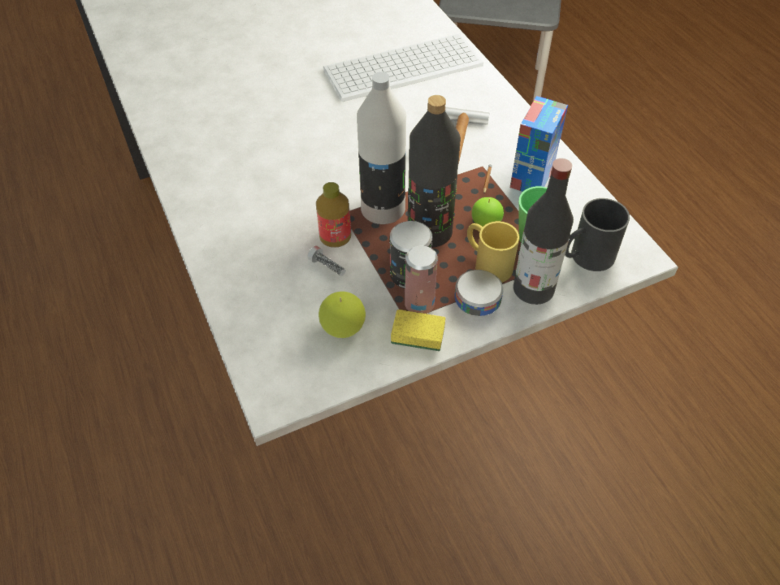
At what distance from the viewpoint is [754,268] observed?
8.520 ft

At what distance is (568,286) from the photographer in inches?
54.80

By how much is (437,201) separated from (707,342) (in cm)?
144.1

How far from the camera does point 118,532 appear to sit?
203.8 cm

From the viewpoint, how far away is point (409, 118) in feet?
5.542

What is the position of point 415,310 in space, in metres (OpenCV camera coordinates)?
(0.045, 0.032, 1.336)

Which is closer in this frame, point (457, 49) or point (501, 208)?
point (501, 208)

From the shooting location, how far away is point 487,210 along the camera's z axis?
4.713ft

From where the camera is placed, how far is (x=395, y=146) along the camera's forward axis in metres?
1.341

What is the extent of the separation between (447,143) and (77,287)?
175.0 centimetres

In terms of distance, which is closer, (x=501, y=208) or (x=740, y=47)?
(x=501, y=208)

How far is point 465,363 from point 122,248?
4.183 feet

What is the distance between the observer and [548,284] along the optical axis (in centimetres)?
132.2

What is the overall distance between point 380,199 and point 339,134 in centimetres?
29.5

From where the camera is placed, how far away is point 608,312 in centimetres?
248.5

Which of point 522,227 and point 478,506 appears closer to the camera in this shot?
point 522,227

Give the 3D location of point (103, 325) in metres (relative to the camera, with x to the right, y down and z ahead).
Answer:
(-0.930, 0.107, 2.462)
